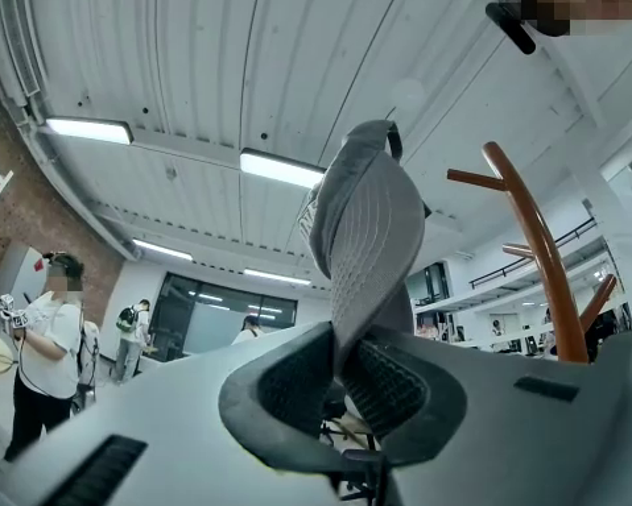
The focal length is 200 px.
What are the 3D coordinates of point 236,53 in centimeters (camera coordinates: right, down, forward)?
(-56.2, -129.2, 90.0)

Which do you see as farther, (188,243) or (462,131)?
(188,243)

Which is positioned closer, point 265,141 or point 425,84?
point 425,84

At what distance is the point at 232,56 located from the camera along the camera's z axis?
2.999 feet

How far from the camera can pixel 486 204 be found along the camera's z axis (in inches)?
74.71

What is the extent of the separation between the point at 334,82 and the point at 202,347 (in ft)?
17.643

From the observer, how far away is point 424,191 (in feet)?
6.122

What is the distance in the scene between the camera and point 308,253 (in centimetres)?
348.2

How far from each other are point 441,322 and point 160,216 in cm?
448.2

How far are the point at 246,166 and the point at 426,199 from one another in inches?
73.36

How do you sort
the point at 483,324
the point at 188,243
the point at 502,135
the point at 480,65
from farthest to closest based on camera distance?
the point at 483,324
the point at 188,243
the point at 502,135
the point at 480,65

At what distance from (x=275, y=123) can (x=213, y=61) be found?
660mm

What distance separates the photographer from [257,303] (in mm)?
4956

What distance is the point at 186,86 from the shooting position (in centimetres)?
109.2

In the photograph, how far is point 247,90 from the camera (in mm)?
1142

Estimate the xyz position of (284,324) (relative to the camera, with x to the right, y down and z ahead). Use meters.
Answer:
(-0.808, 1.828, 4.993)

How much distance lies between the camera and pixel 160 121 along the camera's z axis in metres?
1.363

